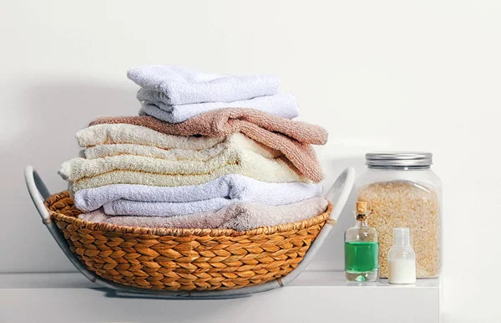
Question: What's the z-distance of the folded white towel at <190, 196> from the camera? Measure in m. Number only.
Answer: 1.560

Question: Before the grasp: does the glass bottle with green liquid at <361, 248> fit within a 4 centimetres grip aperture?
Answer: No

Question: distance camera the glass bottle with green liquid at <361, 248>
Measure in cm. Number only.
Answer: 171.4

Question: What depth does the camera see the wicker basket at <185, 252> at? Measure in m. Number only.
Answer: 1.517

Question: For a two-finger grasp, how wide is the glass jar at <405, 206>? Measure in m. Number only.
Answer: 0.130

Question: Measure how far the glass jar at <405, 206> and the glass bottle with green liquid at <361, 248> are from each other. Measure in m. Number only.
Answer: 0.108

